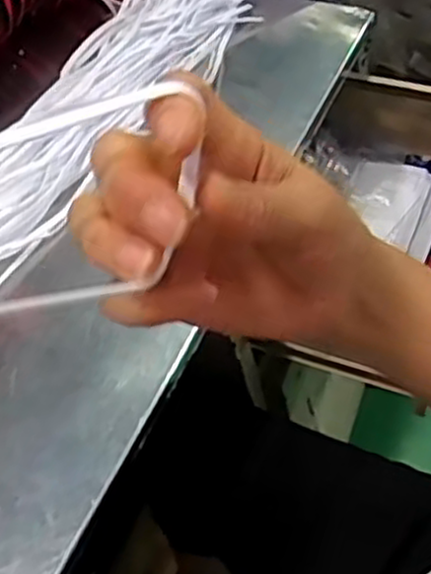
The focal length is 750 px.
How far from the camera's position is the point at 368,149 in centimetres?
84.0

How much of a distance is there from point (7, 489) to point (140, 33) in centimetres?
45.6

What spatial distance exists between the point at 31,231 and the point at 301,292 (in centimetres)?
41.2

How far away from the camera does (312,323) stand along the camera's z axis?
30.4cm

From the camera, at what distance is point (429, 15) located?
173.2cm

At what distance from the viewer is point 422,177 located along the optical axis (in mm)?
781

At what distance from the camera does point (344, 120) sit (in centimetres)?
82.0

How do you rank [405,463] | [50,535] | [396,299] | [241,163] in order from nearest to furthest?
[241,163] → [396,299] → [50,535] → [405,463]

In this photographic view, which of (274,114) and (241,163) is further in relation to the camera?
(274,114)

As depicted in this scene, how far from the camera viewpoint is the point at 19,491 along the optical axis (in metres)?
0.534

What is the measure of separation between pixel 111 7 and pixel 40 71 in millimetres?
109

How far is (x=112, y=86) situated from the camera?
706mm

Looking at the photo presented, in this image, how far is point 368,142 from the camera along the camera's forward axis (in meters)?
0.836

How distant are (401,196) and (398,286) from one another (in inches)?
17.05

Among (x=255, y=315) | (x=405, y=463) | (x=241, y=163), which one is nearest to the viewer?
(x=241, y=163)

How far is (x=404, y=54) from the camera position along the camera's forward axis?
173.7 cm

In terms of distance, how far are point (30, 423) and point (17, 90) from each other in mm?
426

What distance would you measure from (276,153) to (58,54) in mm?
663

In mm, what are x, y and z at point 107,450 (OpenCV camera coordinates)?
(-72, 112, 533)

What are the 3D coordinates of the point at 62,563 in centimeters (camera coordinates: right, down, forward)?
(-9.5, 17.6, 49.8)

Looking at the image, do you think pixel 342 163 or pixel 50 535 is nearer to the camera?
pixel 50 535

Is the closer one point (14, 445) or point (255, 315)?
point (255, 315)

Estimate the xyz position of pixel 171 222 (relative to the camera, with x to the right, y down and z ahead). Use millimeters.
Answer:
(-13, -19, 223)
